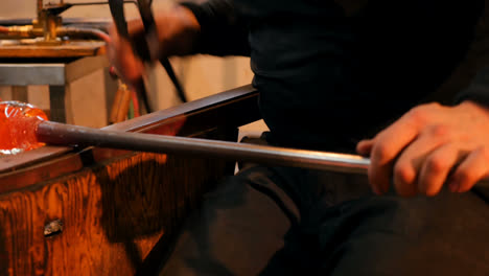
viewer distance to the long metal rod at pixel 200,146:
45 inches
